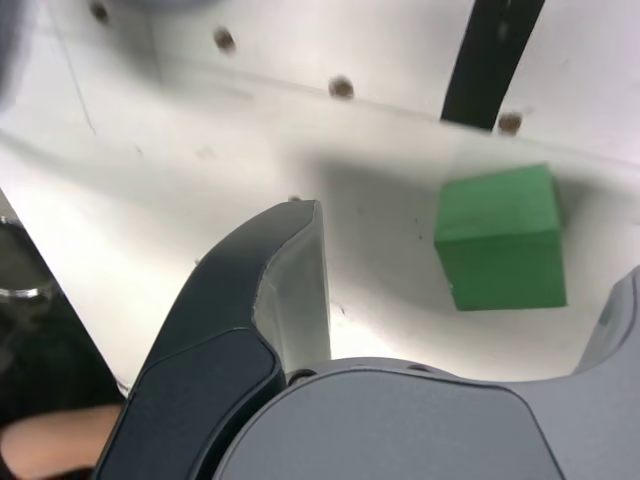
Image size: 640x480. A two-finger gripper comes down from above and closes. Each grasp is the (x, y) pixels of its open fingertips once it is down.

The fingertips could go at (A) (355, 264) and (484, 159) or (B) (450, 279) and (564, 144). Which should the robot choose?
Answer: B

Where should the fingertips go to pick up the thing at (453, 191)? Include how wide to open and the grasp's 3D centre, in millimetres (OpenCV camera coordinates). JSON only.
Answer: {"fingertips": [[424, 234], [589, 213]], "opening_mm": 62, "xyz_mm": [76, -7, 161]}

